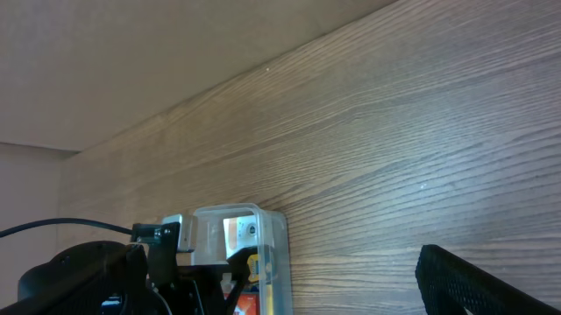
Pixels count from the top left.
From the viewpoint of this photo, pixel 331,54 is 50.0 centimetres away.
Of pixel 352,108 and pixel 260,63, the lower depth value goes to pixel 352,108.
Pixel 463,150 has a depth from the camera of 37.5 centimetres.
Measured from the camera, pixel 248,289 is 42.5 centimetres away.
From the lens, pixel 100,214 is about 77.1 centimetres away.
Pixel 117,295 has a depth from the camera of 8.1 centimetres.
